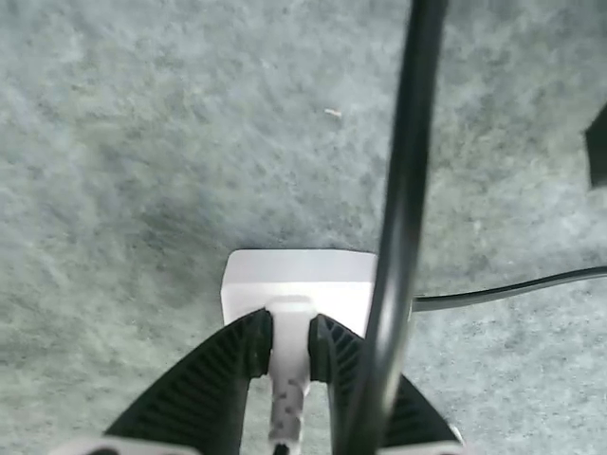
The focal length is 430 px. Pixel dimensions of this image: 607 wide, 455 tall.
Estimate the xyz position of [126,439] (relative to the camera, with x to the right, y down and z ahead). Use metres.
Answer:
(-0.033, 0.037, 0.075)

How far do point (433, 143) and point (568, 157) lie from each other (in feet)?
0.114

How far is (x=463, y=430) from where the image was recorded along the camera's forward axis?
16.6cm

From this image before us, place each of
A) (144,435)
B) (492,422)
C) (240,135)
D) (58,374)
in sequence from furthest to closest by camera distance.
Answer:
1. (492,422)
2. (58,374)
3. (240,135)
4. (144,435)

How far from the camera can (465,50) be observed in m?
0.092

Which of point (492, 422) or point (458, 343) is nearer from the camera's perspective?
point (458, 343)

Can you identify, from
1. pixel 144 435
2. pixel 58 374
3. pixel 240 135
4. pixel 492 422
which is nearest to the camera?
pixel 144 435

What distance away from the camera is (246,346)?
105 millimetres

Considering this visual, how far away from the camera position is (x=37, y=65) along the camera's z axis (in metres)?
0.089

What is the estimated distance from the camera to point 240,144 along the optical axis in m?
0.100

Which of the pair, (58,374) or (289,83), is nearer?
(289,83)

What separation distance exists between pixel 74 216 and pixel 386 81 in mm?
83

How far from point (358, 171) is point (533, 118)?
4.2cm

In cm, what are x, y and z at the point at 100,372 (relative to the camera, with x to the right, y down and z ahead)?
(-6.9, 4.6, 13.9)

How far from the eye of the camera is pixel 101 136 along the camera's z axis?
0.098 meters

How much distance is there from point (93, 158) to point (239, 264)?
4.3 cm

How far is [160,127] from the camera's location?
97 millimetres

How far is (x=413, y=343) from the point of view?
0.139 meters

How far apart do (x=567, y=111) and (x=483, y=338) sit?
0.074m

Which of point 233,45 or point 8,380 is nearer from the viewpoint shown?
point 233,45

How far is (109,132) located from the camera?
97 mm

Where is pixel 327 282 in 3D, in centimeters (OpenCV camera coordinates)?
(0.4, 1.4, 11.1)

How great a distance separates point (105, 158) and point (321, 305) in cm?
6.5
